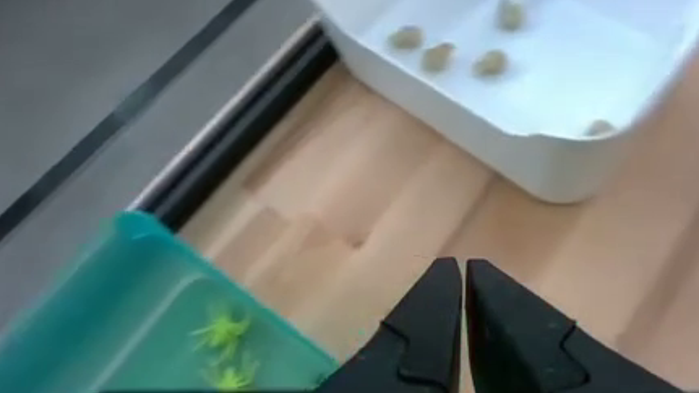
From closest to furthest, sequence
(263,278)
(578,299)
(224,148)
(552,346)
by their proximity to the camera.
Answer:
1. (552,346)
2. (578,299)
3. (263,278)
4. (224,148)

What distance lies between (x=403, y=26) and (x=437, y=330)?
0.29 metres

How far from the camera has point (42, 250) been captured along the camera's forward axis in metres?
1.49

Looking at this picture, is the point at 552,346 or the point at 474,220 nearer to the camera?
the point at 552,346

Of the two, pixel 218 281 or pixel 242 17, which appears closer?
pixel 218 281

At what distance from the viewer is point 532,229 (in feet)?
0.86

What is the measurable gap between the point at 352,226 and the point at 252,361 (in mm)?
86

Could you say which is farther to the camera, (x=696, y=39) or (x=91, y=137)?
(x=91, y=137)

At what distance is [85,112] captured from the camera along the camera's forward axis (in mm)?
1664

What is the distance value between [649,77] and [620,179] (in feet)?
0.22

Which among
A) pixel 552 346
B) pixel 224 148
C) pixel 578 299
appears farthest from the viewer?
pixel 224 148

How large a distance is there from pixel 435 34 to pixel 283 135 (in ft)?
0.38

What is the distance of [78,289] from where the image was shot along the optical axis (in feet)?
0.86

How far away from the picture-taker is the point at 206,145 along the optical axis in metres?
0.32

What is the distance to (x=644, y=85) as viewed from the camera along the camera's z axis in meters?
0.27

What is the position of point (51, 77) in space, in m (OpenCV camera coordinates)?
(-0.934, -0.378, 1.772)

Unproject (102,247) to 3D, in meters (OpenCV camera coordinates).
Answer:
(-0.112, 0.023, 0.257)

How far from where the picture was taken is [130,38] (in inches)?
69.08

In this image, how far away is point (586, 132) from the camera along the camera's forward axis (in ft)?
0.89

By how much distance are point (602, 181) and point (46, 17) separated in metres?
2.11

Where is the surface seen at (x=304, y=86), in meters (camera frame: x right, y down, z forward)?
(-0.028, -0.069, 0.336)

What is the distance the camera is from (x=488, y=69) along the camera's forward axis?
30.1cm

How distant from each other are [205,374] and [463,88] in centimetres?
20.9
